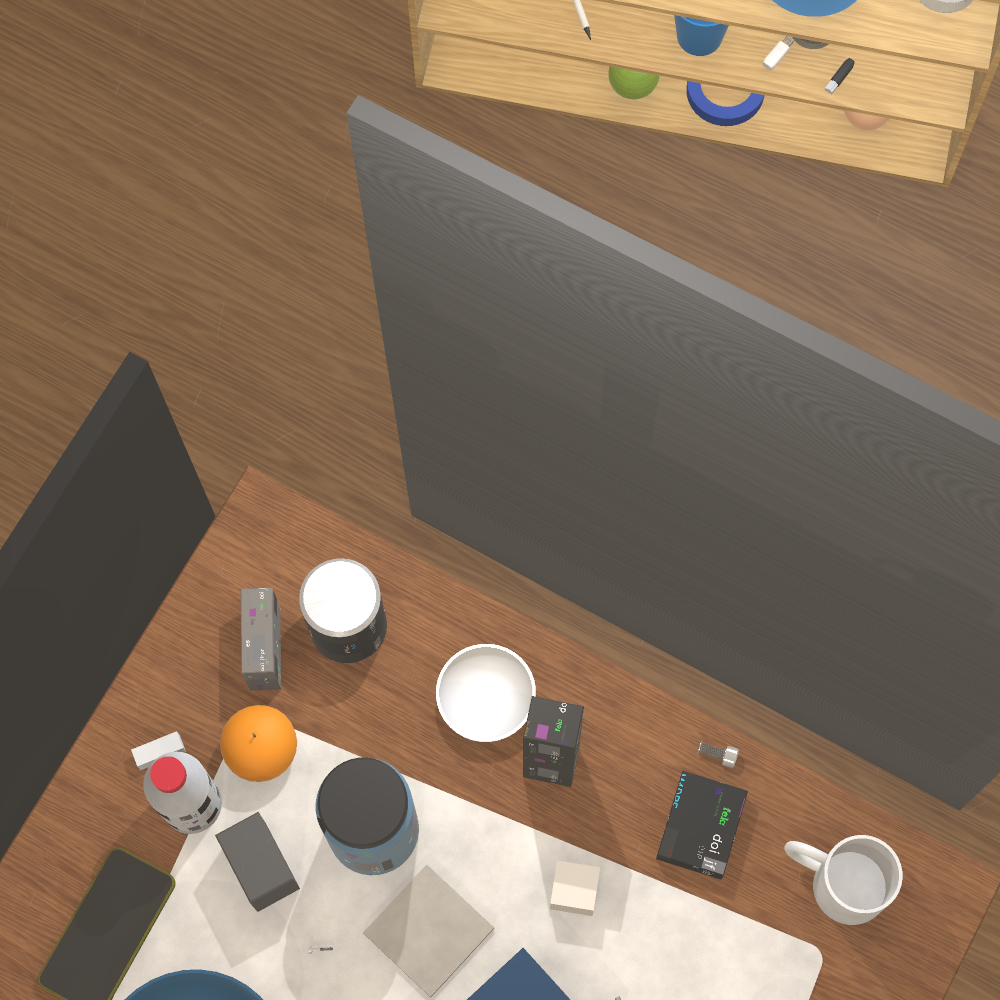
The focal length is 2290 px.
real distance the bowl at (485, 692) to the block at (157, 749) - 0.31 m
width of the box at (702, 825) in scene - 0.06 m
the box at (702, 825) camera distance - 2.10 m
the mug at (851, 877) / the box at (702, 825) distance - 0.15 m
